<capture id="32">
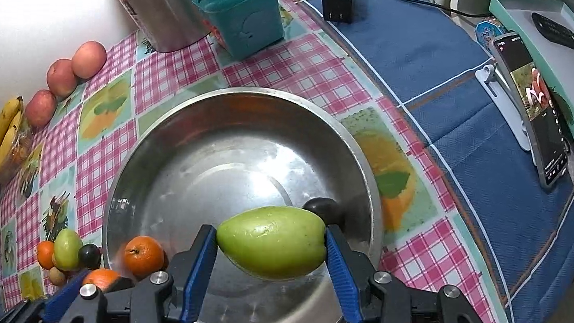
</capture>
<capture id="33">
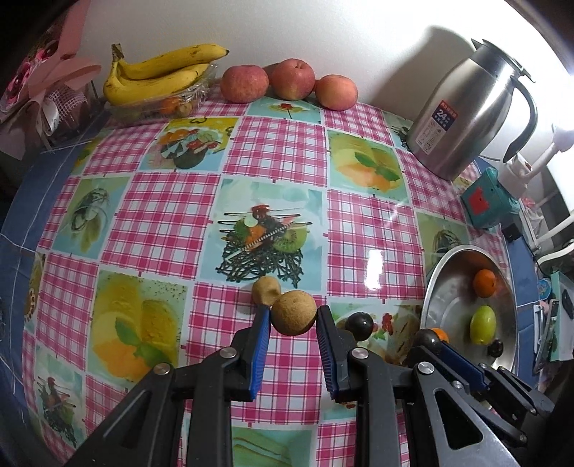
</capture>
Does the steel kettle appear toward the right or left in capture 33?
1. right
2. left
1
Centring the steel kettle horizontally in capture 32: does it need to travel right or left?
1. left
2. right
2
